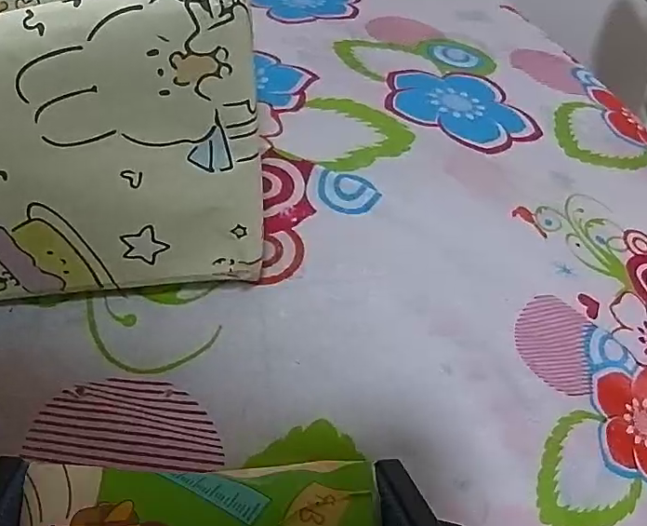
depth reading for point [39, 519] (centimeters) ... 9
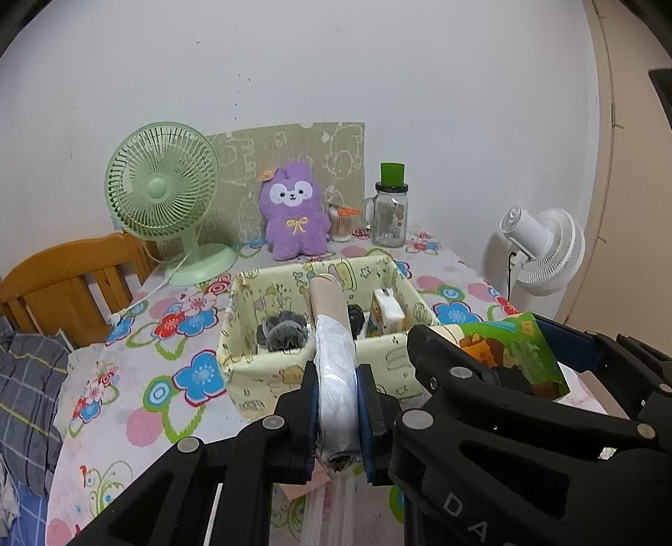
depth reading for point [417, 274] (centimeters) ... 51
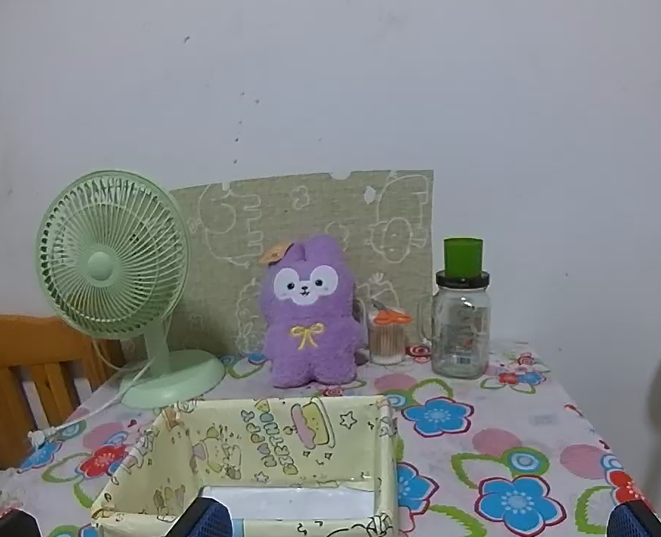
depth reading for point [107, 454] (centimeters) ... 48
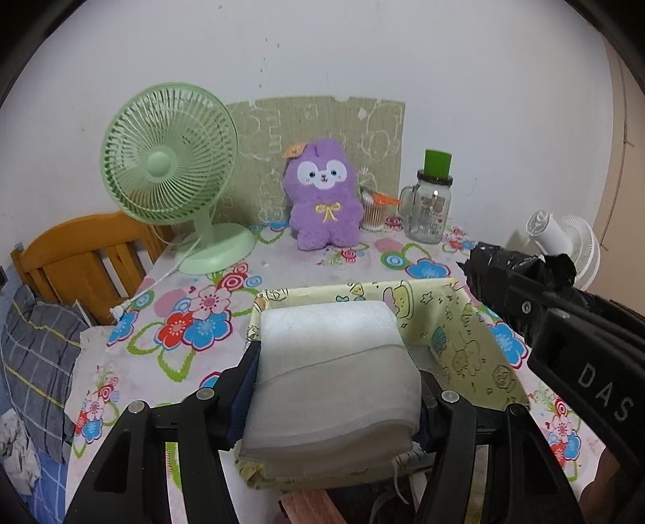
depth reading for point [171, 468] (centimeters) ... 16
